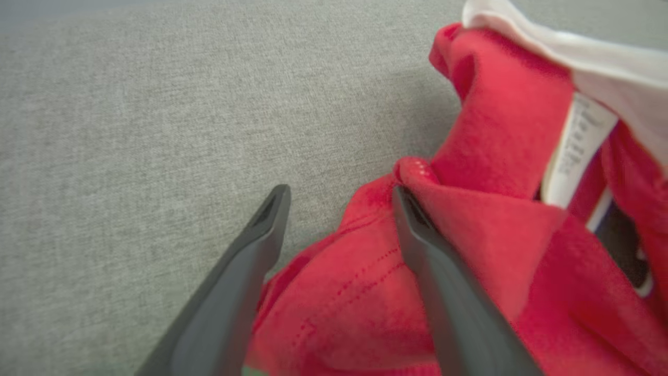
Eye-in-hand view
<question>Please identify which of the spot at (417, 45) and the spot at (305, 135) is nearest the camera.</question>
<answer>When the spot at (417, 45) and the spot at (305, 135) are compared by distance to the camera, the closer is the spot at (305, 135).</answer>
<question>Estimate the camera's range to the spot at (128, 77). Report lengths in inches.</question>
<answer>The z-distance from the camera to the spot at (128, 77) is 4.8 in.</answer>
<question>For the spot at (170, 285) and the spot at (424, 25), which is farther from the camera?</question>
<answer>Of the spot at (170, 285) and the spot at (424, 25), the one sitting further away is the spot at (424, 25).</answer>
<question>If I'm looking through this camera, how far away is the spot at (109, 32)? Report lengths in inches.</question>
<answer>The spot at (109, 32) lies at roughly 5.4 in from the camera.</answer>
<question>how far between the spot at (128, 77) and the spot at (433, 244)
Report lengths in inches.</question>
<answer>Between the spot at (128, 77) and the spot at (433, 244), the distance is 6.2 in.</answer>
<question>What's the depth of the spot at (433, 244) in this frame? Report lengths in inches.</question>
<answer>The z-distance from the camera to the spot at (433, 244) is 2.9 in.</answer>
<question>How far is the spot at (424, 25) from the spot at (170, 285)? Report lengths in inches.</question>
<answer>The actual distance between the spot at (424, 25) and the spot at (170, 285) is close to 8.4 in.</answer>
